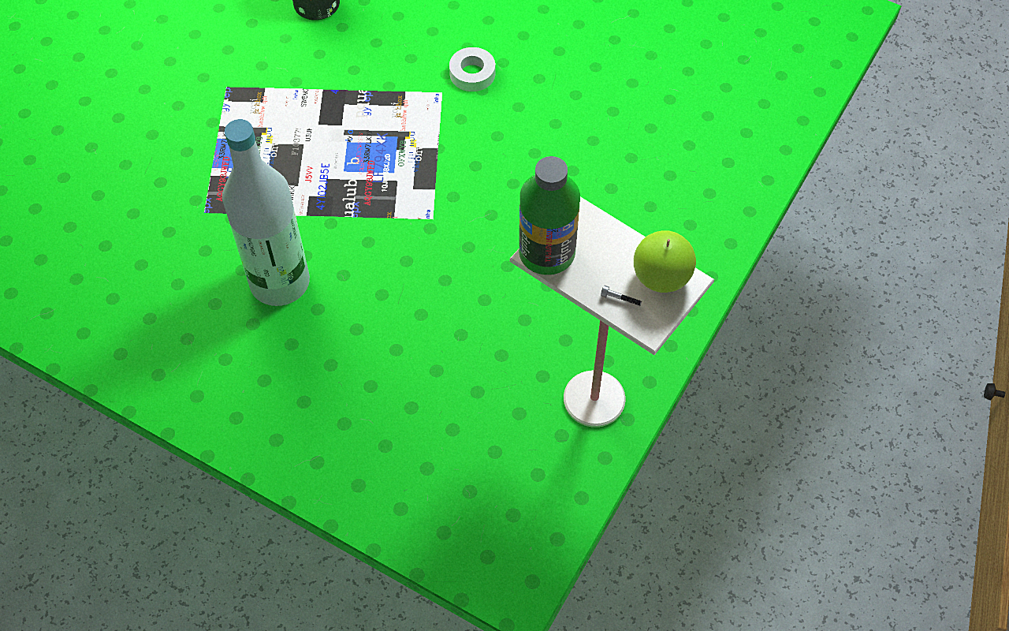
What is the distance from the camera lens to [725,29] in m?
1.891

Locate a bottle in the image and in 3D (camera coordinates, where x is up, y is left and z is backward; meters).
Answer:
(263, 222), at (0.105, 0.271, -1.505)

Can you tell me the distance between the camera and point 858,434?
2531mm

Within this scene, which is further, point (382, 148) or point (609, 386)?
point (382, 148)

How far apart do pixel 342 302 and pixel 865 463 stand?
4.093 ft

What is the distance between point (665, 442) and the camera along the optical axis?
8.276 ft

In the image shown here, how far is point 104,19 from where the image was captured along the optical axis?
1899 mm

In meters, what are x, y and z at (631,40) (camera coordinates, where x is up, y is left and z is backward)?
(0.386, -0.178, -1.881)

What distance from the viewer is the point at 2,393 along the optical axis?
8.442 feet

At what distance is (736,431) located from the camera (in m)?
2.534

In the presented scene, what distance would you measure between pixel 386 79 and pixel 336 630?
1.015 metres

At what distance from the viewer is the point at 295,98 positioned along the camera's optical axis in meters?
1.827

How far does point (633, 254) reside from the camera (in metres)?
1.351

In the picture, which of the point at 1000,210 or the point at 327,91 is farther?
the point at 1000,210

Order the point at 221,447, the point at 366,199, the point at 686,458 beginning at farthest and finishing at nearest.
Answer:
1. the point at 686,458
2. the point at 366,199
3. the point at 221,447

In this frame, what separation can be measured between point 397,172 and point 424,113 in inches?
4.06

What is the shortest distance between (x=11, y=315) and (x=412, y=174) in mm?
534

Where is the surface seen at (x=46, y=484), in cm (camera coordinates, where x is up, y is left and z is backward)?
(-31.3, 84.8, -247.8)
